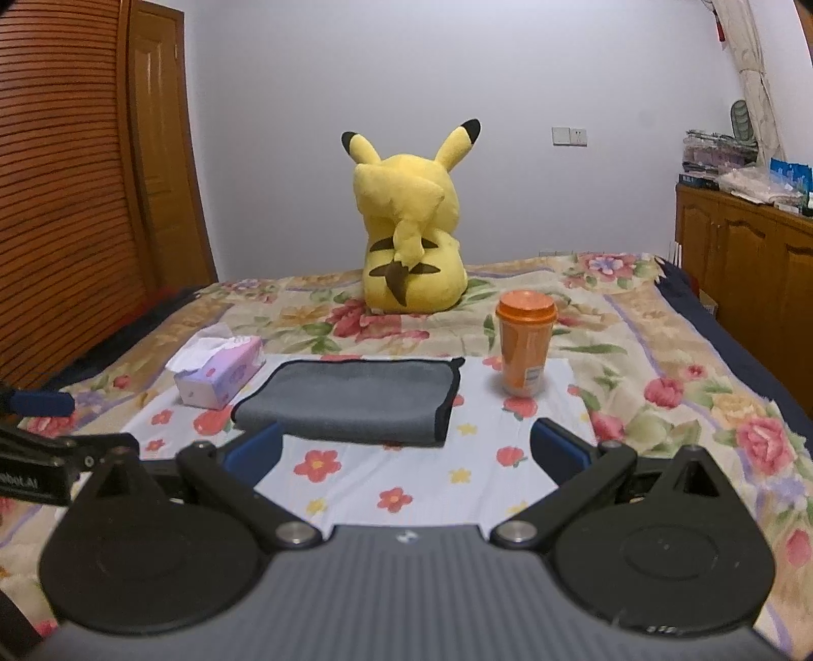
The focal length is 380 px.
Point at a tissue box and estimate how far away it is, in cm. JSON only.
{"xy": [210, 386], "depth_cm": 51.0}
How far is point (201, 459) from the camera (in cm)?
7.7
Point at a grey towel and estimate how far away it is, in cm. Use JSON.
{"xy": [402, 402], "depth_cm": 49.6}
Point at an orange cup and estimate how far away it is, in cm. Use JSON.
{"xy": [526, 315], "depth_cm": 45.0}
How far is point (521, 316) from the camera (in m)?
0.453
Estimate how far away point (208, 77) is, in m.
1.519
